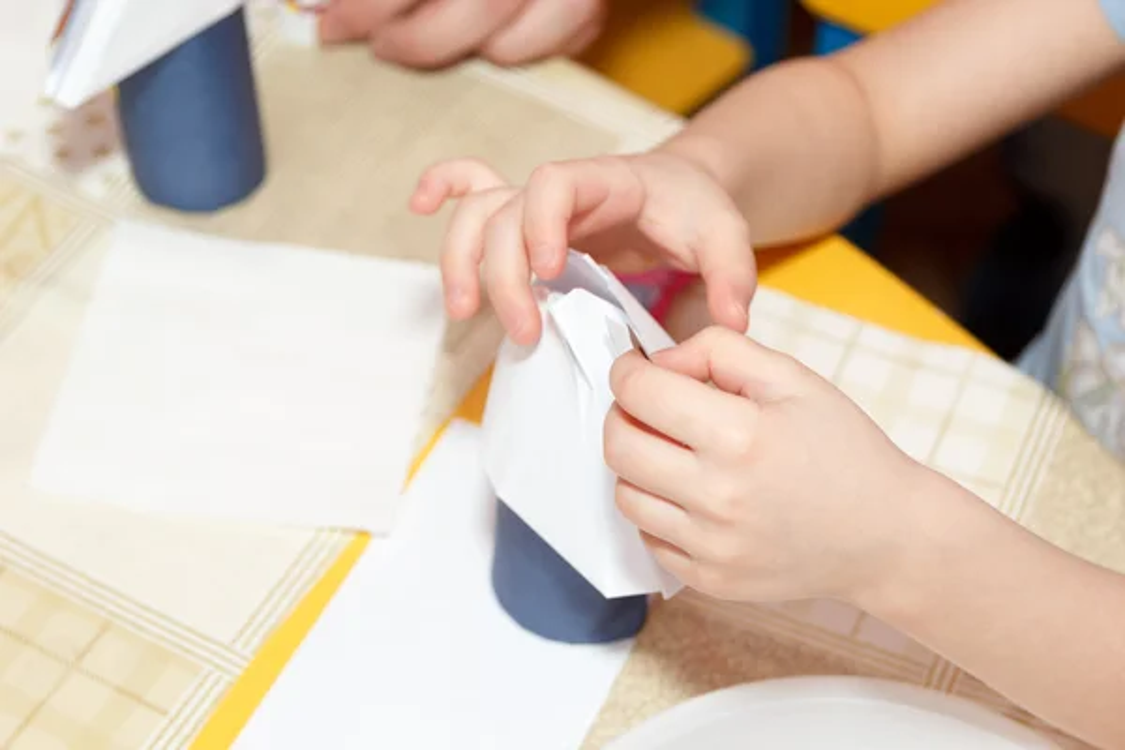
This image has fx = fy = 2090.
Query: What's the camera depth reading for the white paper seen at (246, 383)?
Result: Roughly 71.2 cm from the viewpoint.
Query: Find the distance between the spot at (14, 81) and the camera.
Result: Approximately 80.7 cm.
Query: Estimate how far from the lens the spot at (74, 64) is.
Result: The spot at (74, 64) sits about 70.6 cm away.
